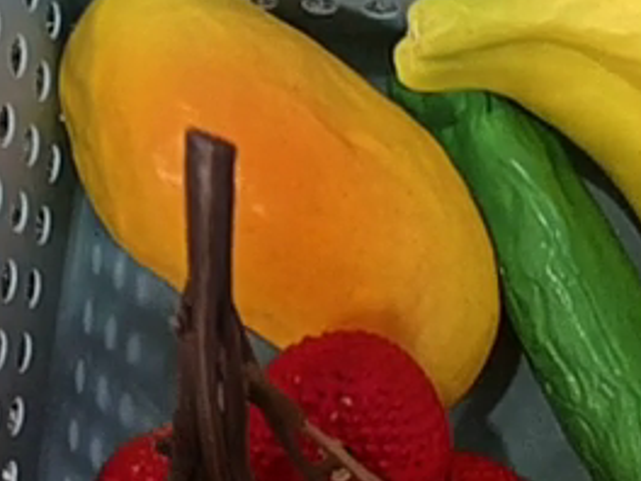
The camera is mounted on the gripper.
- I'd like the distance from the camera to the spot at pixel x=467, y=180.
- 18.6 cm.
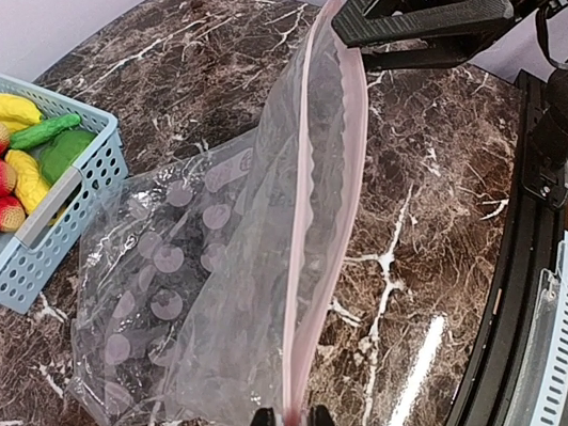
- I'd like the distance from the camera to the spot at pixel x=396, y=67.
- 20.2 cm.
